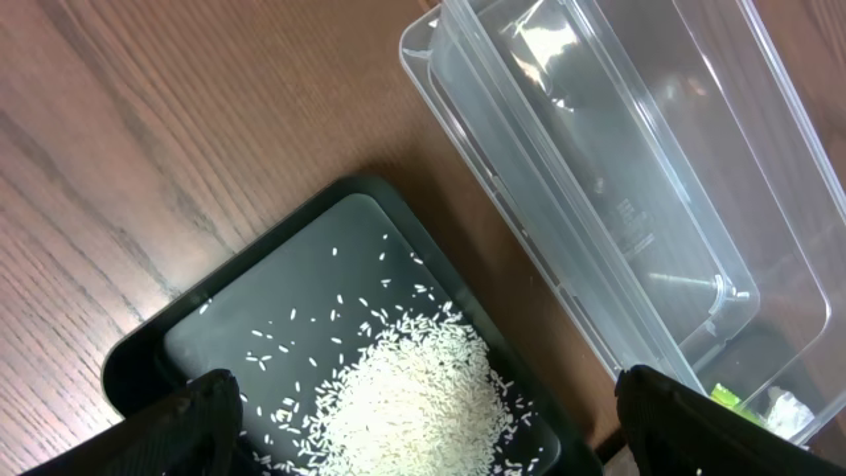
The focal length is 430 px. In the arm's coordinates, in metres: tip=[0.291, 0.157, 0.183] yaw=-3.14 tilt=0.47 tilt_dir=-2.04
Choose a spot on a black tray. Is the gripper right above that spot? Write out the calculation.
Black tray: pixel (357, 218)
Spot straight below the gripper: (357, 279)
Error right in the picture ≈ 0.000 m
Error up in the picture ≈ 0.039 m
Picture right, in the arm's axes = (cos(yaw), sin(yaw)) = (cos(-3.14), sin(-3.14)) = (-1.000, -0.002)
Picture up, in the arm's axes = (-sin(yaw), cos(yaw)) = (0.002, -1.000)
Move = error right × picture right + error up × picture up = 0.000 × (-1.000, -0.002) + 0.039 × (0.002, -1.000) = (0.000, -0.039) m
Goal = tip + move = (0.291, 0.157) + (0.000, -0.039) = (0.291, 0.118) m
Distance to move = √(0.000² + (-0.039)²) = 0.039 m
Lined up (within 0.02 m)? 0.039 ≥ 0.02, so no
